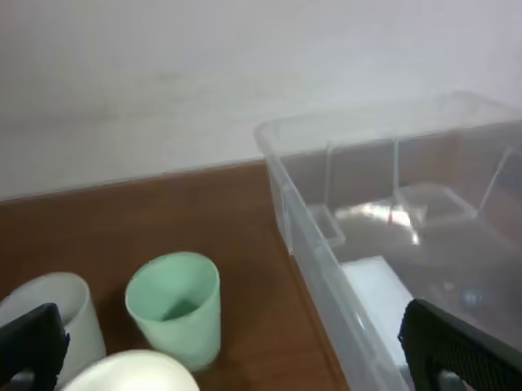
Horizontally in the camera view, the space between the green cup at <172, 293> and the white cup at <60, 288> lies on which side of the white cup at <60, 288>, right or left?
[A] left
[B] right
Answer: B
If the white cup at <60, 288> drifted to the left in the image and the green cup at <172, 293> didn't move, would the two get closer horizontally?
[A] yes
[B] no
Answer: B
